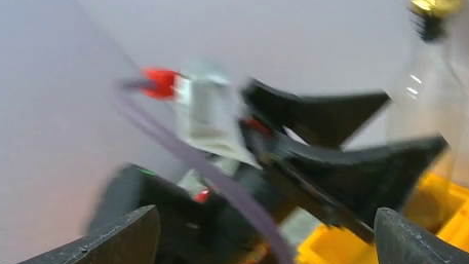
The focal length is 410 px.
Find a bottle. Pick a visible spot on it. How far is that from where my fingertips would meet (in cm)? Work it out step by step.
Where the fingertips would meet: at (264, 217), depth ≈ 14.9 cm
Bottle: at (427, 107), depth ≈ 39.3 cm
Ahead = object depth − fingertip depth = 39.3 − 14.9 = 24.4 cm
Right of the fingertips ≈ 15.0 cm
Down from the fingertips ≈ -7.7 cm
Total distance = √(ahead² + right² + down²) = √(24.4² + 15.0² + (-7.7)²) = 29.7 cm
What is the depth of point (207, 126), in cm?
24.9
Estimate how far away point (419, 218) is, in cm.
42.7
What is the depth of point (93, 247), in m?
0.102
